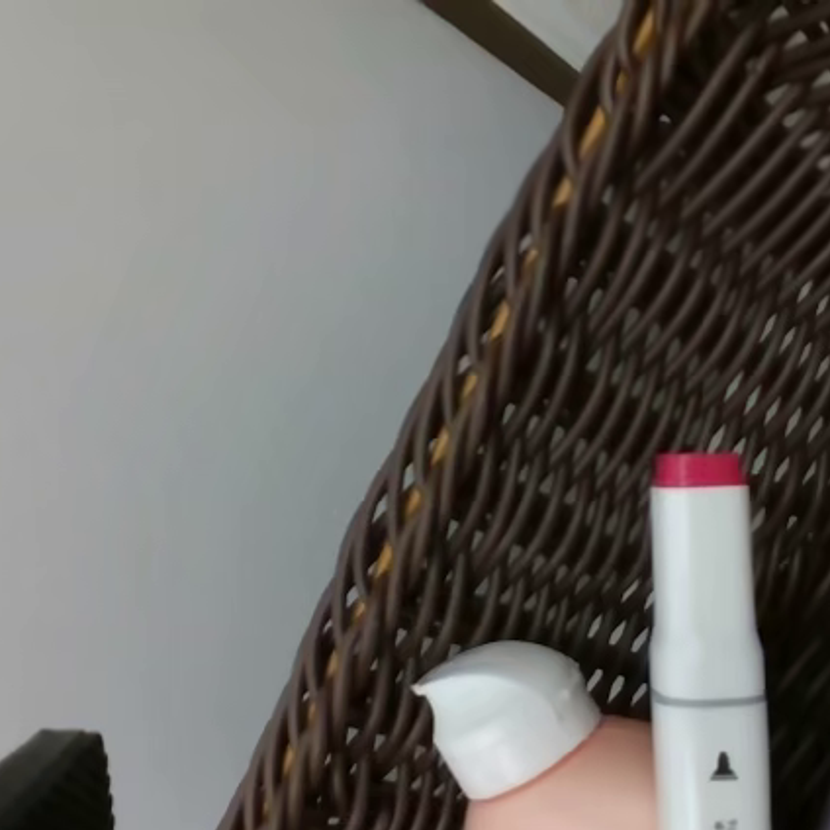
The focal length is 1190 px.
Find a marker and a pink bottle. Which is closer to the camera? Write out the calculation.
Marker: pixel (709, 686), depth ≈ 19.7 cm
Pink bottle: pixel (554, 823), depth ≈ 21.9 cm
Compare the depths: 19.7 < 21.9
Closer: marker
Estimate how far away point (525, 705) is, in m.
0.22
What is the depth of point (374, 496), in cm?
23.4
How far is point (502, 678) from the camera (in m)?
0.23
